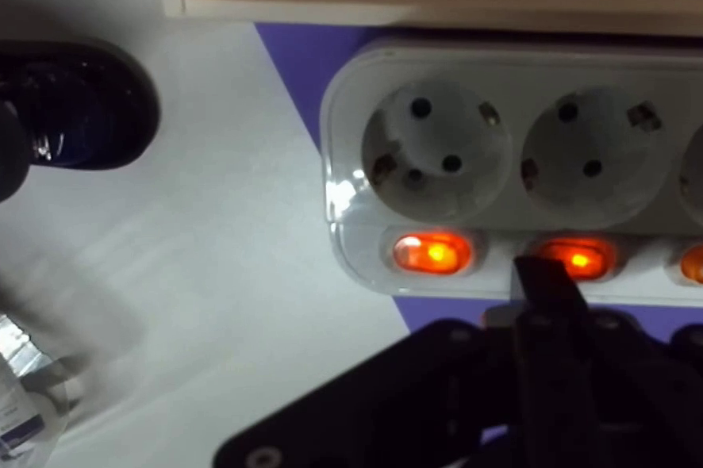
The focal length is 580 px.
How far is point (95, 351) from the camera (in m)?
0.234
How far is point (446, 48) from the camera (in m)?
0.146
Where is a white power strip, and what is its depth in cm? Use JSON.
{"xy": [654, 151], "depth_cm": 16.0}
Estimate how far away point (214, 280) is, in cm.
21.9
